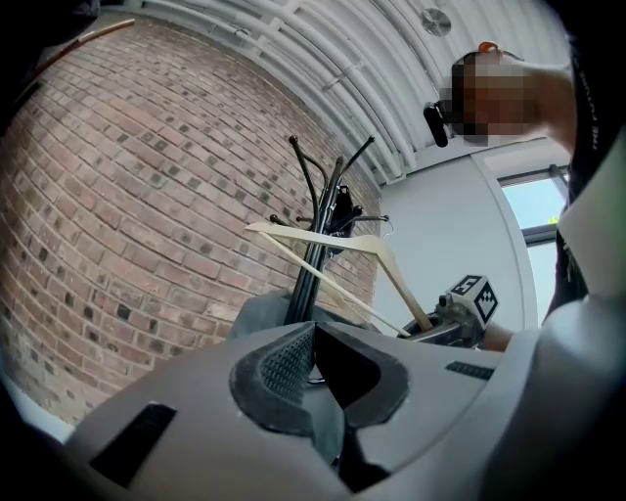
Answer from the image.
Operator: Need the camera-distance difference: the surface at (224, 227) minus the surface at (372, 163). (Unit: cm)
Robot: -95.9 centimetres
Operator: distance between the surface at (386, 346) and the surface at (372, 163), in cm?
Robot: 180.5 centimetres
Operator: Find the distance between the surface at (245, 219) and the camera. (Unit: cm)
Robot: 53.3 centimetres
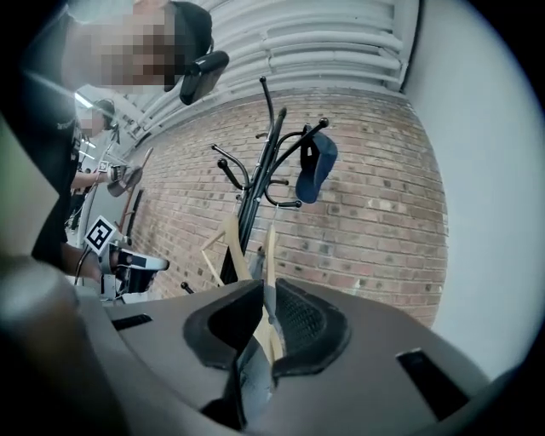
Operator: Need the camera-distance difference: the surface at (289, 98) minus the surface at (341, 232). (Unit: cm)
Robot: 31.1 centimetres
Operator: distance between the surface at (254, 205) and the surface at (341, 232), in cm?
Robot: 40.6 centimetres
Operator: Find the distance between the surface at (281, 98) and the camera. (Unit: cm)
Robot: 85.9 centimetres
